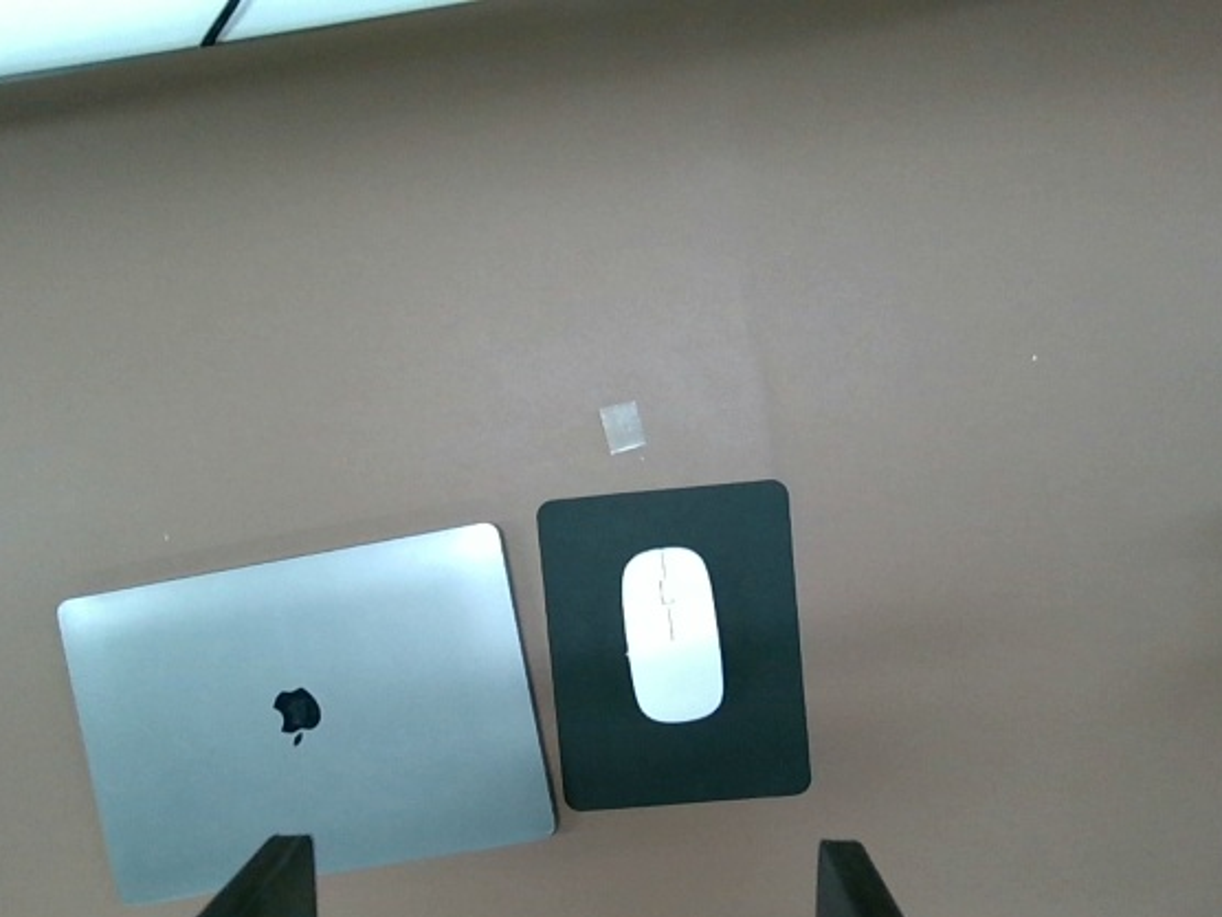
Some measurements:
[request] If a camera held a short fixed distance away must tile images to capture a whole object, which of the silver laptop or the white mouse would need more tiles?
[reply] The silver laptop.
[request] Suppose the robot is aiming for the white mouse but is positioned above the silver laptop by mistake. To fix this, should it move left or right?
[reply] Right.
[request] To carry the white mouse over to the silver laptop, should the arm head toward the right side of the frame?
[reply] No.
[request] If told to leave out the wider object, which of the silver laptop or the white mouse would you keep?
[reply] The white mouse.
